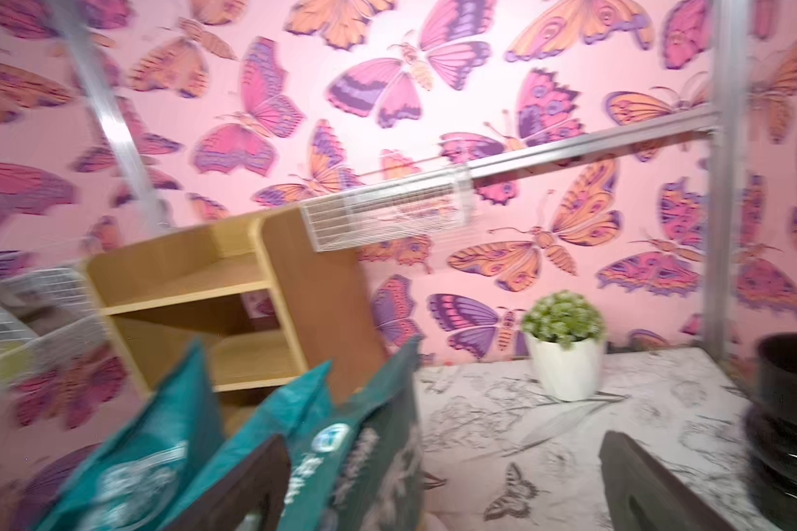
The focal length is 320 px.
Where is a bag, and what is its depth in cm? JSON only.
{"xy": [120, 492], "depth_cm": 23.1}
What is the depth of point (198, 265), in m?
0.67
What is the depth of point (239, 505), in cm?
7.3
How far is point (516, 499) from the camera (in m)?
0.44
